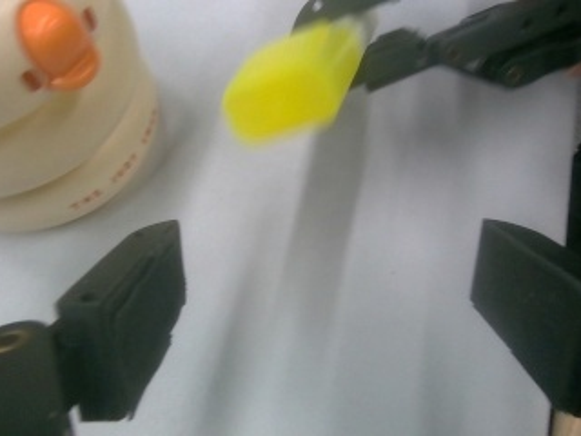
* **the yellow cap seen at (296, 82) z distance from camera (centimeters):** 11.2
* **the surface at (492, 267) z distance from camera (centimeters):** 9.0
* **the surface at (429, 404) z distance from camera (centimeters):** 16.3
* **the surface at (191, 373) z distance from camera (centimeters):** 15.5
* **the surface at (565, 269) z distance from camera (centimeters):** 7.1
* **the surface at (155, 160) z distance from camera (centimeters):** 18.2
